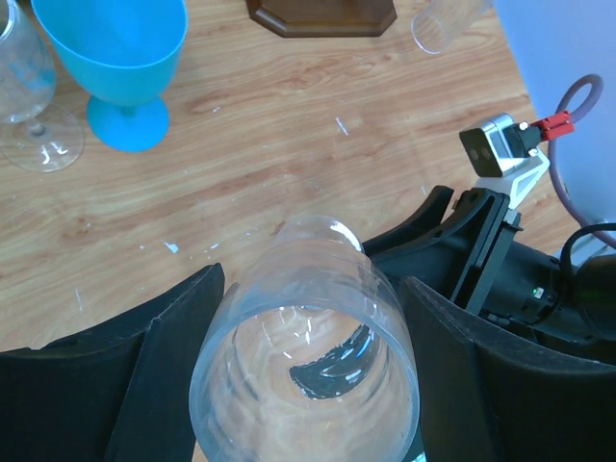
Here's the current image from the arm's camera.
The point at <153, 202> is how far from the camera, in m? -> Maybe 0.377 metres.
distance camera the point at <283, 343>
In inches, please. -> 5.8 inches, roughly.
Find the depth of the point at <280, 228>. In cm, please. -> Roughly 42.6 centimetres.
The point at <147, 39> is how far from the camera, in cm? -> Depth: 29.2 centimetres.
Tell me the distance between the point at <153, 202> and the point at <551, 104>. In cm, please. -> Roughly 68.1 centimetres.
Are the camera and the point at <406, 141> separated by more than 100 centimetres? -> No
